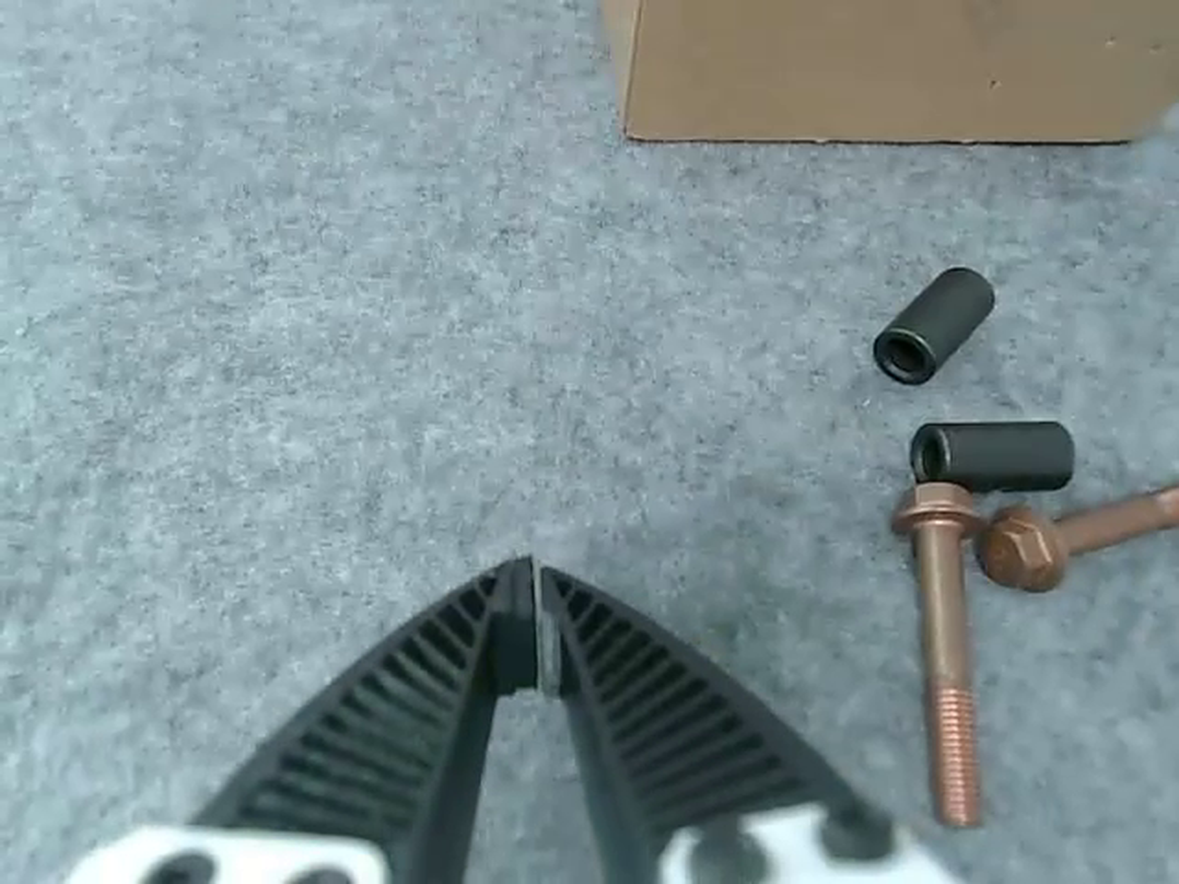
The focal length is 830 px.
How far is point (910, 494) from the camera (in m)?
0.20
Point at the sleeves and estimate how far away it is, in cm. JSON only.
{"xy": [934, 326], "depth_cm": 22.2}
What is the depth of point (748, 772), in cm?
8.5
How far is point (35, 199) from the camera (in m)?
0.24
